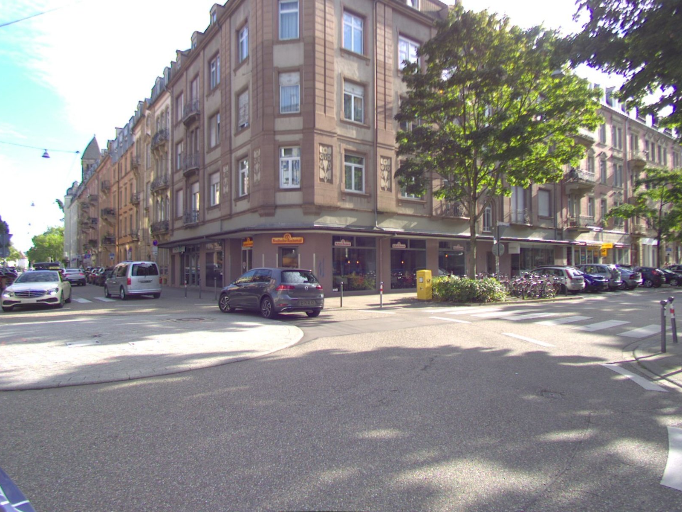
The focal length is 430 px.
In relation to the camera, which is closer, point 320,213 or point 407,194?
point 320,213

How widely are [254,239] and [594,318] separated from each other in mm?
14396

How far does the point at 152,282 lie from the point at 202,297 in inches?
108

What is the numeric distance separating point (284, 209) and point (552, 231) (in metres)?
23.0

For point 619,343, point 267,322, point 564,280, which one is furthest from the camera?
point 564,280

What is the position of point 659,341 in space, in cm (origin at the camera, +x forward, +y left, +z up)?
(952, -688, -180)

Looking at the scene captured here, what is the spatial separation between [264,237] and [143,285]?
5.95m

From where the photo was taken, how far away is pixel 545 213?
33.2 meters

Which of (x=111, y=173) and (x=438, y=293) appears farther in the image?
(x=111, y=173)

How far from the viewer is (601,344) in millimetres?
8958

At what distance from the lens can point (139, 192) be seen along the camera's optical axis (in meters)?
41.8

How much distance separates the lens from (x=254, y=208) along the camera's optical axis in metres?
20.8

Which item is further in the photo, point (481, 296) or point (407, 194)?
point (407, 194)

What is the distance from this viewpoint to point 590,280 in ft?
79.1

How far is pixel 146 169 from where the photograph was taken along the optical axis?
39525 mm

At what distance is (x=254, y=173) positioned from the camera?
68.8ft

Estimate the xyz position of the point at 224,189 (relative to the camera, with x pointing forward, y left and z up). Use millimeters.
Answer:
(24141, 6712, 3714)

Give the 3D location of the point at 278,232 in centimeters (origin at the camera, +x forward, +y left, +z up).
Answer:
(1894, 281, 103)

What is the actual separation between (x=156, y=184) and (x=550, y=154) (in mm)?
31183

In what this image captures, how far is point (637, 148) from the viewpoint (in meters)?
44.3

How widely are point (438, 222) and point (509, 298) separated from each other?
6.44 metres

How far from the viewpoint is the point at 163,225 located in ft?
109

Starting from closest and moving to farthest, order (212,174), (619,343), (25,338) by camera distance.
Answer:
(25,338) → (619,343) → (212,174)
